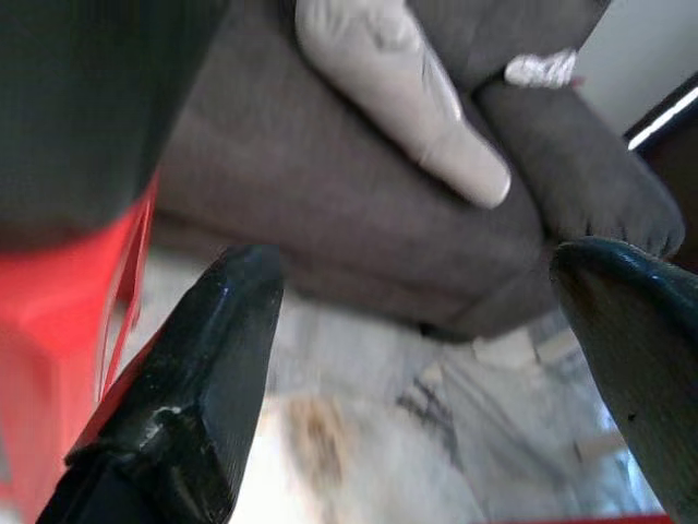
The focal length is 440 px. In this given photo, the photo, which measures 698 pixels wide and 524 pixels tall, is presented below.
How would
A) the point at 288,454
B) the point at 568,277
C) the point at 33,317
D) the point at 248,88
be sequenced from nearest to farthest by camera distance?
1. the point at 568,277
2. the point at 33,317
3. the point at 248,88
4. the point at 288,454

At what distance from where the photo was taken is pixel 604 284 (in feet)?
0.270

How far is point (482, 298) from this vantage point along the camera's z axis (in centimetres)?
96.2

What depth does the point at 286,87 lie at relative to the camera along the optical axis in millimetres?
578

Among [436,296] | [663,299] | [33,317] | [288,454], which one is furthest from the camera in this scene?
[436,296]

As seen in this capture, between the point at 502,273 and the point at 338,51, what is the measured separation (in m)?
0.531

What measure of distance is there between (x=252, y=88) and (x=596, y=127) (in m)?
0.715

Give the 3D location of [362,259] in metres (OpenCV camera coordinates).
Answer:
(0.023, 0.000, 0.831)

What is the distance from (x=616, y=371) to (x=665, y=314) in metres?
0.017

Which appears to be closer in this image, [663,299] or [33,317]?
[663,299]

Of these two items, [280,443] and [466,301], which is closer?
[280,443]

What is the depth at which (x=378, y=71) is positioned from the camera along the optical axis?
0.602 metres

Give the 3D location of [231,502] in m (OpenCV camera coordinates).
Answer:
(-0.018, 0.038, 0.068)

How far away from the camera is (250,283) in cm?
7.8

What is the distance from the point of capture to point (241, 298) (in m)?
0.073

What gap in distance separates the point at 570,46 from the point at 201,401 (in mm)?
1252

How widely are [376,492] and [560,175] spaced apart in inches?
27.09

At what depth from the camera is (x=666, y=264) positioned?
7.8 centimetres

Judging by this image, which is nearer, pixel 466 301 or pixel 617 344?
pixel 617 344

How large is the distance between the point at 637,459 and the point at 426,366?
3.382 ft

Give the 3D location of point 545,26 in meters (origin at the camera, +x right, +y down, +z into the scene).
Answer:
(0.449, -0.534, 1.014)

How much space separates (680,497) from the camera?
2.69 inches

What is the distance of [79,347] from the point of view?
29.3 centimetres
